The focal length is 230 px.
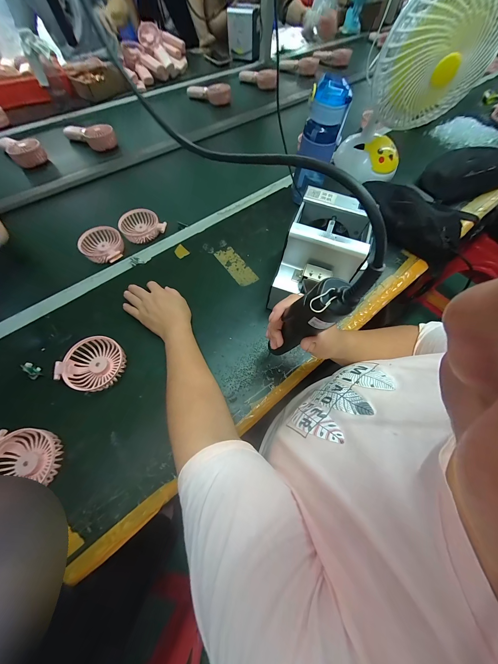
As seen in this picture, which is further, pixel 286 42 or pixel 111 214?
pixel 286 42

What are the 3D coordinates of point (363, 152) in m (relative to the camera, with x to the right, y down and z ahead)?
(0.298, -0.468, 0.587)

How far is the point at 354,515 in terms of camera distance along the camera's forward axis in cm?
16.6

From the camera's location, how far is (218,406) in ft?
0.952

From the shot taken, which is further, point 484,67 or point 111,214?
point 111,214

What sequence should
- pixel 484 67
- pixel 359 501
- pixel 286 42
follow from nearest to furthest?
pixel 359 501, pixel 484 67, pixel 286 42

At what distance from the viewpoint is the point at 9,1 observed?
64.3 cm

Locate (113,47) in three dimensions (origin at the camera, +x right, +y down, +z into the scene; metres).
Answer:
(-0.497, -1.045, 0.828)

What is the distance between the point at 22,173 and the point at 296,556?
104.1 centimetres

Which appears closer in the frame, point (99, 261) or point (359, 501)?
point (359, 501)

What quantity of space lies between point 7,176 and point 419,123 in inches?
42.41

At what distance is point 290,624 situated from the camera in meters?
0.125

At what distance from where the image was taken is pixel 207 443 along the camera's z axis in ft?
0.847

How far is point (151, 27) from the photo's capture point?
33.25 inches

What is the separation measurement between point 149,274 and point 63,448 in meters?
0.430

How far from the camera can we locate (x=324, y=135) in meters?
0.436

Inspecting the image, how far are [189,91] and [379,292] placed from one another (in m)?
1.023

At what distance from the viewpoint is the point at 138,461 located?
33.7 centimetres

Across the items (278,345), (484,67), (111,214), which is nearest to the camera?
(278,345)

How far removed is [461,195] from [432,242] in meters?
0.239

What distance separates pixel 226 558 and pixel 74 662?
42.9cm

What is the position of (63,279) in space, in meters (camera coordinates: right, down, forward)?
(-0.545, -0.154, 0.661)

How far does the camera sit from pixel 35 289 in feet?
2.012
